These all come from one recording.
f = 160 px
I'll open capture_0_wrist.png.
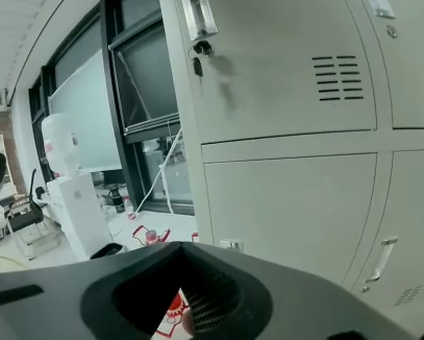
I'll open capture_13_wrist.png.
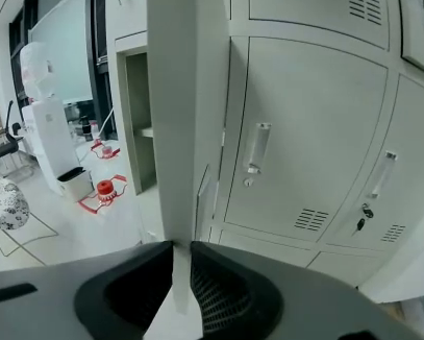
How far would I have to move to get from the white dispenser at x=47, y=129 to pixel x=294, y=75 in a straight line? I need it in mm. 1538
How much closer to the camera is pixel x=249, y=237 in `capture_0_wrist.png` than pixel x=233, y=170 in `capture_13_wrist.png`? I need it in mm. 84
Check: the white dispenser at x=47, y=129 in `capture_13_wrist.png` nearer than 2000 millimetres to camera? yes
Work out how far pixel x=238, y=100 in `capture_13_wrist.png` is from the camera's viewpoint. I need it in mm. 271
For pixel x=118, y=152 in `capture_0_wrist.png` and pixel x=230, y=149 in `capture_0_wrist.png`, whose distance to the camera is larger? pixel x=118, y=152 in `capture_0_wrist.png`
